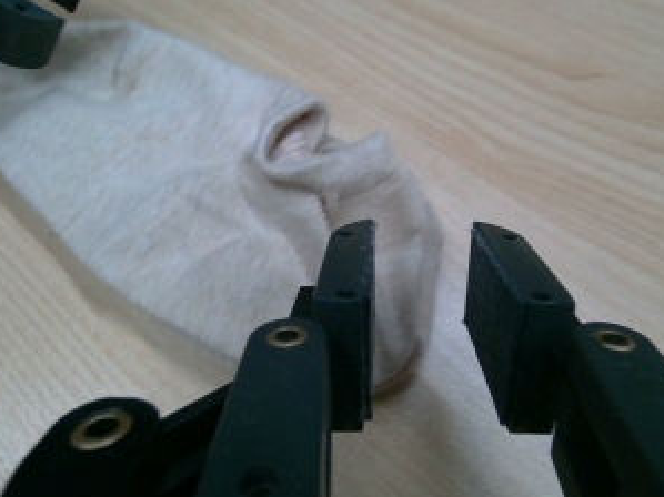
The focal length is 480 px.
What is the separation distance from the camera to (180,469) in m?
0.063

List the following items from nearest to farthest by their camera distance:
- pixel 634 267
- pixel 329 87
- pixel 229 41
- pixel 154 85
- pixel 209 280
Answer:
1. pixel 209 280
2. pixel 634 267
3. pixel 154 85
4. pixel 329 87
5. pixel 229 41

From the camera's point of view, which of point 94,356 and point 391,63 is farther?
point 391,63

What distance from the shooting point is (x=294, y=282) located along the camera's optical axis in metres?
0.112

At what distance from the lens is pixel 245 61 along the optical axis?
0.206 m

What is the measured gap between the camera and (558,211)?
15.2cm

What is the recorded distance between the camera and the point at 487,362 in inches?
3.38

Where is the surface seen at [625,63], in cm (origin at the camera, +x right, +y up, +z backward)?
(12.6, 8.0, -19.4)

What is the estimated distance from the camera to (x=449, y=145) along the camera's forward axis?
0.172 meters

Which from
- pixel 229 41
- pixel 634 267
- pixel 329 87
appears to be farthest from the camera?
pixel 229 41

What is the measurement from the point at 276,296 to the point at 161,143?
74 mm

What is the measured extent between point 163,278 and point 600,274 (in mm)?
122

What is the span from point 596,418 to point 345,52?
0.185m

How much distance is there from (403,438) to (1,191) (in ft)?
0.502

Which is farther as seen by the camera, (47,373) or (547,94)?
(547,94)

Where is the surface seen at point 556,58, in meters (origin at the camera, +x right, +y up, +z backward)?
(0.097, 0.082, -0.198)

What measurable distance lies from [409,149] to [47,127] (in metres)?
0.119

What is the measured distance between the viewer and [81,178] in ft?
0.484

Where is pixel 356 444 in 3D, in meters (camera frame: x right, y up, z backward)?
(0.006, -0.048, -0.117)

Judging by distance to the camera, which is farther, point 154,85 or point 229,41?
point 229,41

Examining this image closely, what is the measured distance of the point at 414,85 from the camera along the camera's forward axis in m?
0.192

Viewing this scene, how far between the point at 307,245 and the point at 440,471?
63 mm

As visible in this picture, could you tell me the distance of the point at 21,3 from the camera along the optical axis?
0.538ft
